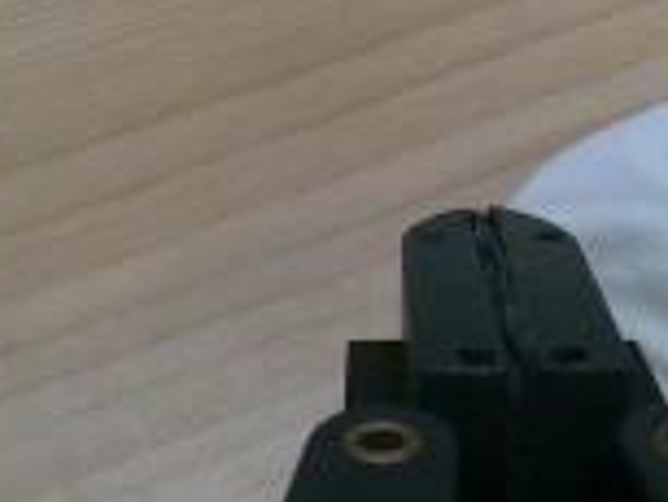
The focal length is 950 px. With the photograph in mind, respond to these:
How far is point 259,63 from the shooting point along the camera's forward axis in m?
0.16

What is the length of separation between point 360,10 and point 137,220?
0.173ft

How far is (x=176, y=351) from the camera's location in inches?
5.54

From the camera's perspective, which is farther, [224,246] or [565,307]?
[224,246]

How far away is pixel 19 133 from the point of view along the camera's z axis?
0.525 feet

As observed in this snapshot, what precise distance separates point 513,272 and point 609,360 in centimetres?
1.7

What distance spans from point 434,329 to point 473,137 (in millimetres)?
74

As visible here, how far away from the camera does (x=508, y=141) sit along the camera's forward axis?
0.15 metres

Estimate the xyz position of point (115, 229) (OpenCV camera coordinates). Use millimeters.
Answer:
(-34, -3, 150)

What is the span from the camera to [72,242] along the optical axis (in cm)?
15.0

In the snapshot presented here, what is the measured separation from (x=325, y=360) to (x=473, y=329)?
0.06 m

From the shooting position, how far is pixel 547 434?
0.08m

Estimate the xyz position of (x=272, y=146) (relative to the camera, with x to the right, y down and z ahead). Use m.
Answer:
(-0.010, -0.017, 0.154)

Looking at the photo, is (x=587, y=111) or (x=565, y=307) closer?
(x=565, y=307)

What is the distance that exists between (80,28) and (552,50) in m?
0.08

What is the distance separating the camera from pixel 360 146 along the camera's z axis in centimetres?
15.3

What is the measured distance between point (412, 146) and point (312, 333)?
0.04 meters

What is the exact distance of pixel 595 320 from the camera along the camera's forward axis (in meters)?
0.08

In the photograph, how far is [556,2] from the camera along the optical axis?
0.530 ft

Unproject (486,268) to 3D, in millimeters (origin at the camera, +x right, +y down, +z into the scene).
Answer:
(15, 2, 94)
